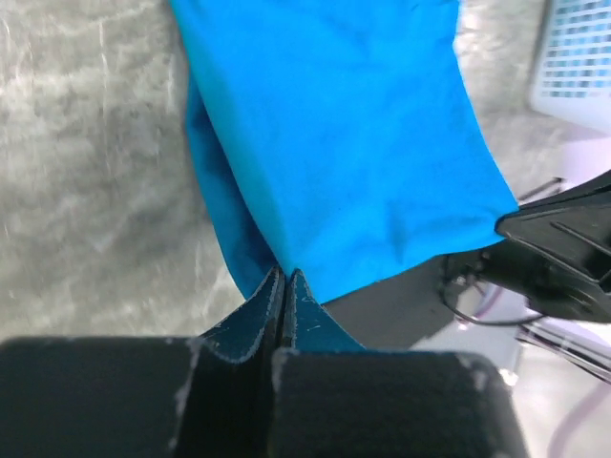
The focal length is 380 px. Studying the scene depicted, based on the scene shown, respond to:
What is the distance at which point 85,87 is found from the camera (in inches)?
6.11

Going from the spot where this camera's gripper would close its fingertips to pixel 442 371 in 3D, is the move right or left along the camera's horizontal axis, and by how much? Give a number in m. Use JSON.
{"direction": "right", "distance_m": 0.018}

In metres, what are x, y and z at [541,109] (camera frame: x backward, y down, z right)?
(-0.437, -0.145, 0.281)

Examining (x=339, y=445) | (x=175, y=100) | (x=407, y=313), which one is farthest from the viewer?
(x=407, y=313)

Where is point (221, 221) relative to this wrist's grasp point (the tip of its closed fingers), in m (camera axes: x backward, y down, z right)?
(-0.052, -0.023, -0.038)

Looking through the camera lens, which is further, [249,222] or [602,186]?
[602,186]

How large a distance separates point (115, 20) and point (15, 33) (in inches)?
1.43

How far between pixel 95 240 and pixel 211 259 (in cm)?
6.4

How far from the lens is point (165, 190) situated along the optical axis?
191mm

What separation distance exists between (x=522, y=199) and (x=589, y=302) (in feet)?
0.71

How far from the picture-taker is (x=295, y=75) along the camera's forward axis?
8.47 inches

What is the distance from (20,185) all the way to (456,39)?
335 millimetres

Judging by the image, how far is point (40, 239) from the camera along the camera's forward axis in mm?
160

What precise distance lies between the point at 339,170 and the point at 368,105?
0.05m

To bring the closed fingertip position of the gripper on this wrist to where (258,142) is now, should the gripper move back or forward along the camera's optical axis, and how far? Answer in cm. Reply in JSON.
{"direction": "forward", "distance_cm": 5.6}

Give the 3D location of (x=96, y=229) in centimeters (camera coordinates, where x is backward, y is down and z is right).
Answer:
(-17.4, -0.1, -9.7)

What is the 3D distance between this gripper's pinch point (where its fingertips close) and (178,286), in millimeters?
91

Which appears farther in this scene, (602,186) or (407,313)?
(407,313)

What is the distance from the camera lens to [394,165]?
0.27 metres

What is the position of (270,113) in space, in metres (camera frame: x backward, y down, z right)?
(-0.208, -0.066, -0.019)

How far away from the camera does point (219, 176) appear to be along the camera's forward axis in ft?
0.65

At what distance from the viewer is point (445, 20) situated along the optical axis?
29.4 centimetres

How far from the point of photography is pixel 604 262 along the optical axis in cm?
25.7

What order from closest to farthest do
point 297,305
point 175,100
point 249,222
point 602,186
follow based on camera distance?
point 297,305, point 175,100, point 249,222, point 602,186

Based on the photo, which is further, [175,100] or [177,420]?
[175,100]

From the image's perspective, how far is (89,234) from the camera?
0.566 ft

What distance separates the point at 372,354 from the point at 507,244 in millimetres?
479
